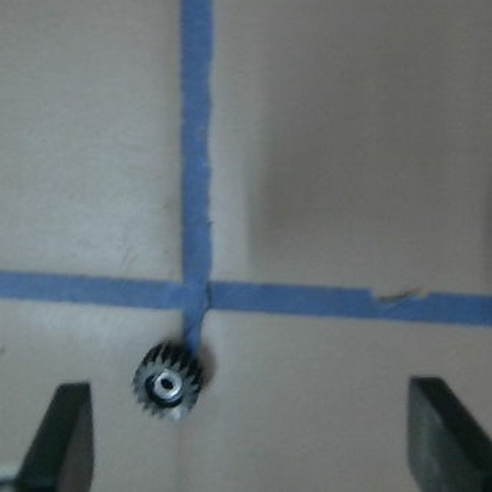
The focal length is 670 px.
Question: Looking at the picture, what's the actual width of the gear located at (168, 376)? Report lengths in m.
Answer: Roughly 0.021 m

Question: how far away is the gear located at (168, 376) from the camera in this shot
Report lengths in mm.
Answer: Roughly 216 mm

